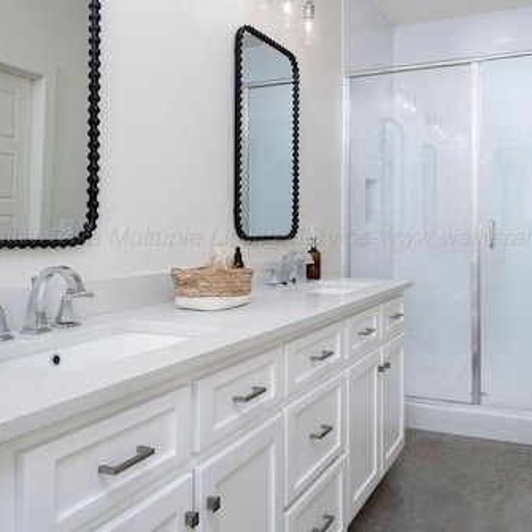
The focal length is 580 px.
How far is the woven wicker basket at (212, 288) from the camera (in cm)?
165.8
